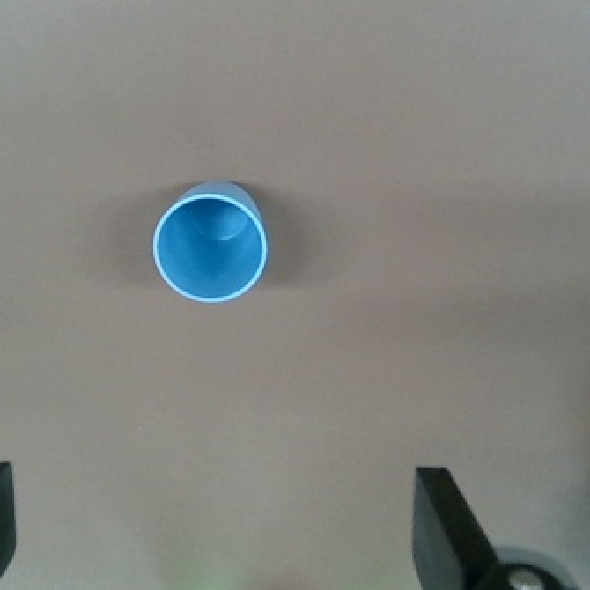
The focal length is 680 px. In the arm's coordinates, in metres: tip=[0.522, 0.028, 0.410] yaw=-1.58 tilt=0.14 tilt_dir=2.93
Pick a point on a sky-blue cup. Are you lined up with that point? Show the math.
Sky-blue cup: at (212, 242)
Going straight down, the gripper lands at: (260, 181)
Error right in the image ≈ -0.042 m
Error up in the image ≈ -0.050 m
Image right, in the arm's axes = (cos(yaw), sin(yaw)) = (cos(-1.58), sin(-1.58)) = (-0.009, -1.000)
Image up, in the arm's axes = (-sin(yaw), cos(yaw)) = (1.000, -0.009)
Move = error right × image right + error up × image up = -0.042 × (-0.009, -1.000) + (-0.050) × (1.000, -0.009) = (-0.050, 0.042) m
Target = tip + move = (0.522, 0.028) + (-0.050, 0.042) = (0.472, 0.070) m
Distance to move = √((-0.050)² + 0.042²) = 0.065 m
Lined up (within 0.02 m)? 0.065 ≥ 0.02, so no
